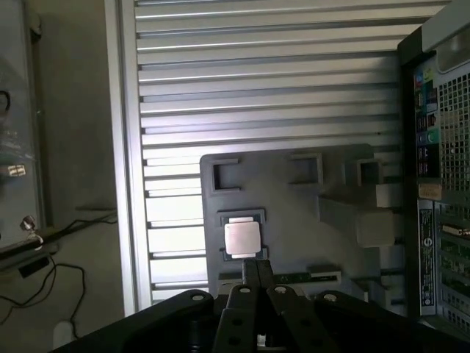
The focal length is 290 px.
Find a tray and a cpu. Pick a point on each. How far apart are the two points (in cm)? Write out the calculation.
Tray: at (294, 198), depth: about 35.5 cm
Cpu: at (242, 237), depth: about 34.1 cm
Difference in the image plane: about 7.8 cm
Depth difference = 35.5 - 34.1 = 1.4 cm
Straight-line distance = sqrt(difference in the image plane^2 + depth difference^2) = sqrt(7.8^2 + 1.4^2) = 7.9 cm
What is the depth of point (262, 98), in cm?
36.0
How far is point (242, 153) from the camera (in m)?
0.356
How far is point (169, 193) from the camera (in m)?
0.364
